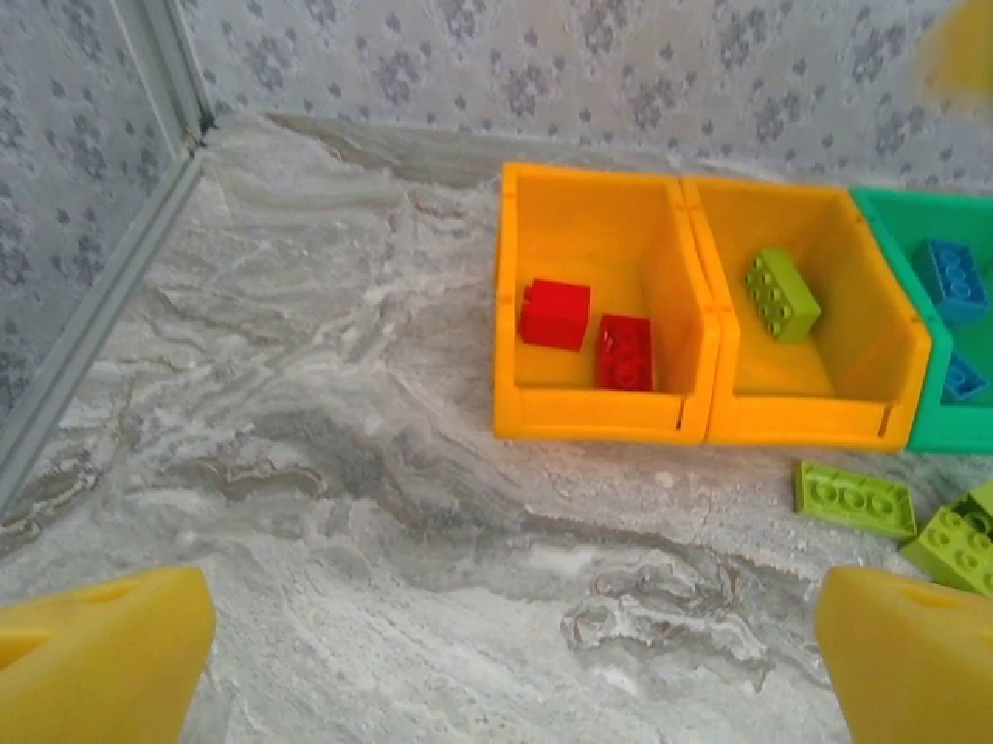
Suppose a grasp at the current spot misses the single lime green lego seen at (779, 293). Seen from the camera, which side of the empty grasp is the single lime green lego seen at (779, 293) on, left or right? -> right
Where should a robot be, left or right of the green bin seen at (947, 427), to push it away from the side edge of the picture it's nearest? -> right
